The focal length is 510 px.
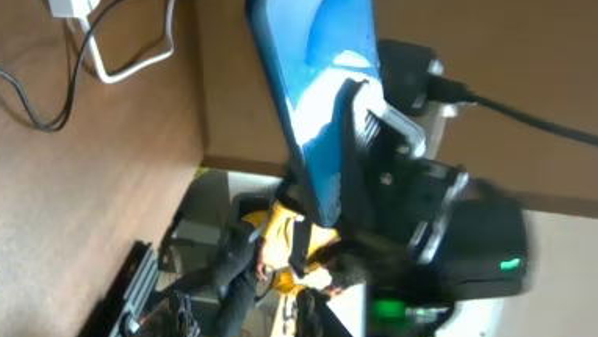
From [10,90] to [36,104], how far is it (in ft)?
0.126

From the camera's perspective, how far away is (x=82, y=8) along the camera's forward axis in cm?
45.4

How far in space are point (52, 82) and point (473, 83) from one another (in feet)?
2.031

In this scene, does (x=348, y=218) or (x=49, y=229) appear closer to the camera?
(x=348, y=218)

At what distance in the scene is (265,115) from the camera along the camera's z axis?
3.059 feet

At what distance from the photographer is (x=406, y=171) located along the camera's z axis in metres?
0.291

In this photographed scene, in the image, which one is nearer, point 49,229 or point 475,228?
point 475,228

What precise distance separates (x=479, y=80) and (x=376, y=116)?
23.69 inches

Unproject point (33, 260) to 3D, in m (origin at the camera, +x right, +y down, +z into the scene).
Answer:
(-0.245, 0.085, 0.453)

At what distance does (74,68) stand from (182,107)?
0.333m

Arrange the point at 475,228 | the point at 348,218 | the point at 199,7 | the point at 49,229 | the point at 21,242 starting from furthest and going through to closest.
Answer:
1. the point at 199,7
2. the point at 49,229
3. the point at 21,242
4. the point at 475,228
5. the point at 348,218

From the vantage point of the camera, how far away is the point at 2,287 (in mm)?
413

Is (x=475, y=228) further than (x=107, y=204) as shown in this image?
No

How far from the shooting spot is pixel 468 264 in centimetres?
35.1

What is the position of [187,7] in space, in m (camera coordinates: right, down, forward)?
(-0.181, -0.260, 0.796)

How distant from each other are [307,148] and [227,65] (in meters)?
0.699

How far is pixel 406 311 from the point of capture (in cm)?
37.5

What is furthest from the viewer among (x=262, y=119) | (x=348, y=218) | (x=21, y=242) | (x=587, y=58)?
(x=262, y=119)

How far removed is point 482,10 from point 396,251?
0.585m

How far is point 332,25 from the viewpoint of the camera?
21.0cm

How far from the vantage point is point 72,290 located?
0.528m

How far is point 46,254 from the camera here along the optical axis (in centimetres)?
47.2

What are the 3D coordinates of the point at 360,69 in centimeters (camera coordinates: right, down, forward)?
(3.0, -4.9, 25.1)
